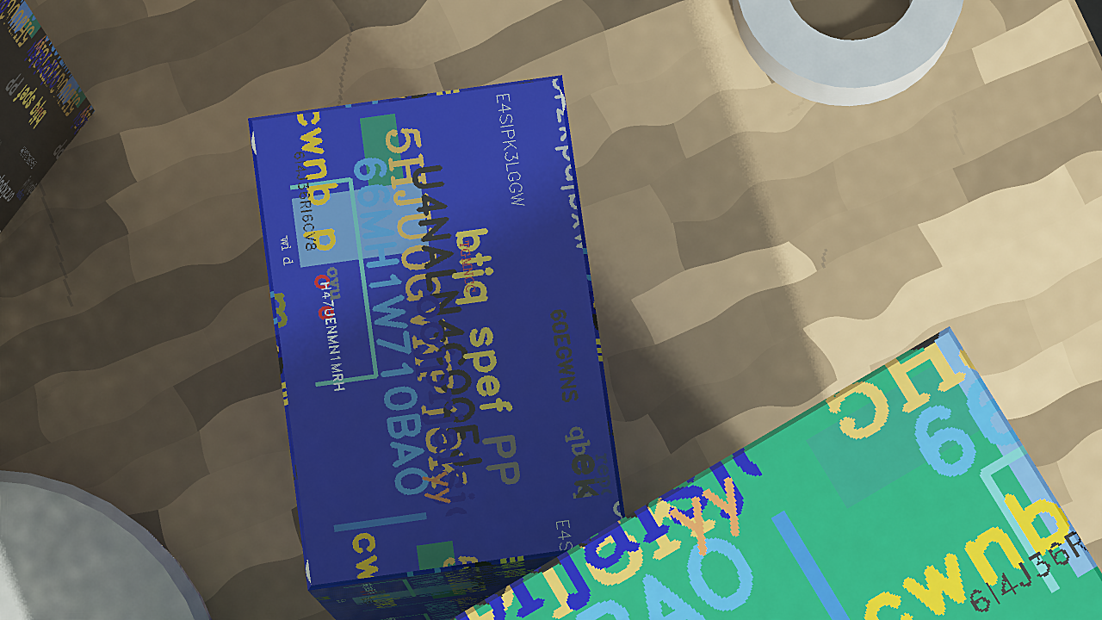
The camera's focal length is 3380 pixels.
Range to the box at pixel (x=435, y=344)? 63.6 cm.
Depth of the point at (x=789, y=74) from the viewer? Maybe 81.1 cm.
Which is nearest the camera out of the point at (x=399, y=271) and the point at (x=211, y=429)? The point at (x=399, y=271) is closest.
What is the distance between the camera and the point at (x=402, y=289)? It's 63.8 cm away.
